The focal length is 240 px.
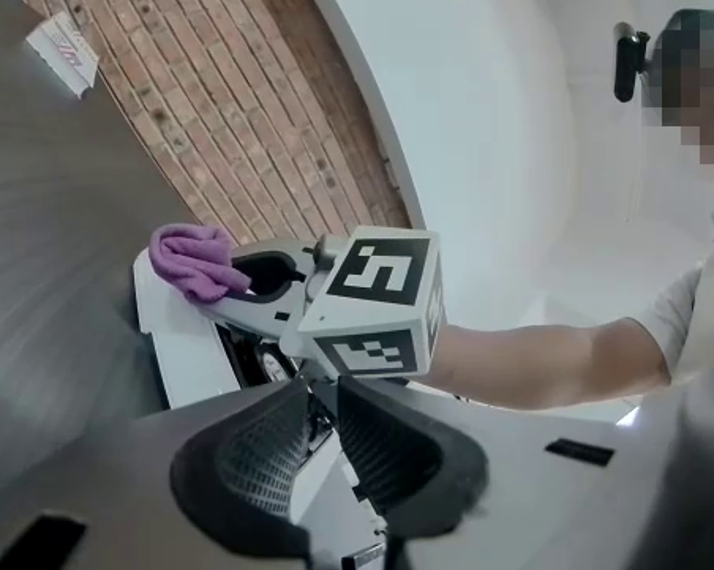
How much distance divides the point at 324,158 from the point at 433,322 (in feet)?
2.494

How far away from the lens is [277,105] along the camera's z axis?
582mm

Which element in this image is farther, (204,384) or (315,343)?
(204,384)

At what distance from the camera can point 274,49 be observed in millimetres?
493

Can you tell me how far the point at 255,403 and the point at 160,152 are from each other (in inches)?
30.45

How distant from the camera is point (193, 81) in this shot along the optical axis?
43.2 centimetres

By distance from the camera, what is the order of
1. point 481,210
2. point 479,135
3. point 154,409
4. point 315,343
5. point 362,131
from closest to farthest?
point 315,343
point 154,409
point 362,131
point 479,135
point 481,210

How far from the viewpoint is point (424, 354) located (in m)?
0.131

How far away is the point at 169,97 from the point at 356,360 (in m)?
0.814

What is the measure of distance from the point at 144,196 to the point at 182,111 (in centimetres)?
34.1

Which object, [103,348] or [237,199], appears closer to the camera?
[103,348]

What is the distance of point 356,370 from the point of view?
0.151m

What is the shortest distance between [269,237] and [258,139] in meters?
0.322

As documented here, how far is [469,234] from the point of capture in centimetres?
104.5

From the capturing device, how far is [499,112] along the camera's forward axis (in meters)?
0.845

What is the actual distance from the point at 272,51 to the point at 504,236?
1.327m

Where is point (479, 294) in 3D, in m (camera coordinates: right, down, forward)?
(0.684, 0.060, 1.298)

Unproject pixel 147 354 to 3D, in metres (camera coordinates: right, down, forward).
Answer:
(-0.211, 0.078, 0.187)

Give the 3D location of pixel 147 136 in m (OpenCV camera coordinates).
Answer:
(-0.577, -0.414, 0.436)

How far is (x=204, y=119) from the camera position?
499 mm

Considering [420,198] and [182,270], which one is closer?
[182,270]

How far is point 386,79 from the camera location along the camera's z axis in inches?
22.76

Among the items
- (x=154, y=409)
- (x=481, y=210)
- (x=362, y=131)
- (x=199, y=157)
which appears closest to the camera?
(x=154, y=409)
